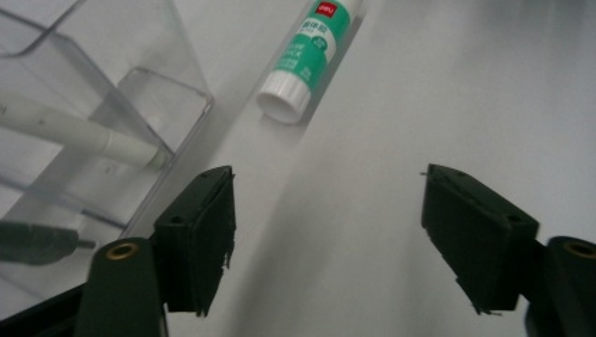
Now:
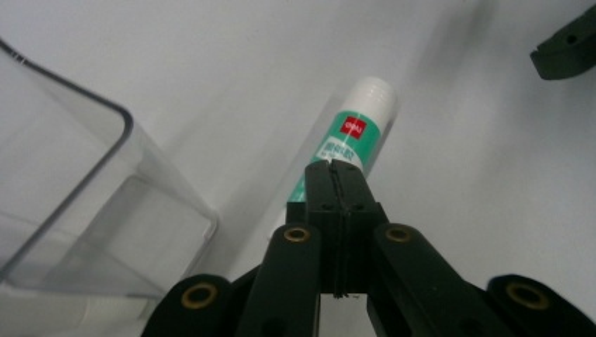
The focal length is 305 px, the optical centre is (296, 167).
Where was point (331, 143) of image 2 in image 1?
[307, 22]
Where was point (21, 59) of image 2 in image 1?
out of view
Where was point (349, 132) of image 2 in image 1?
[322, 12]
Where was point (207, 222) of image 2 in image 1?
[203, 100]
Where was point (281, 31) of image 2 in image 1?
out of view
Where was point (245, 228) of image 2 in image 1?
[237, 102]
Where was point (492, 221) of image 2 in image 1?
[447, 89]
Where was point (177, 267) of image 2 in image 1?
[180, 134]
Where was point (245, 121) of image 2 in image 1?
[233, 26]
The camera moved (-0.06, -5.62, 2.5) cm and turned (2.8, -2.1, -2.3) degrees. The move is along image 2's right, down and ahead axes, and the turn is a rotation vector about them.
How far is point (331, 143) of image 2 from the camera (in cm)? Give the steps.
Same point in image 1: (307, 22)
Lens distortion: small
With the camera's turn undone = (307, 22) rotated by (-2.8, 2.1, 2.3) degrees = (323, 40)
Disparity in y = 40 - 143 = -103 px
Pixels from centre = 40 - 167 = -127 px
Depth = (focal length * move down - pixels from centre * move ahead) / disparity = (305 * (-5.62) - (-127) * 2.5) / (-103) = (-1714.1 - (-317.5)) / (-103) = -1396.6 / (-103) = 13.6 cm
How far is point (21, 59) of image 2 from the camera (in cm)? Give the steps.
Same point in image 1: out of view, so can't triangulate
Depth by eye: about 19.6 cm
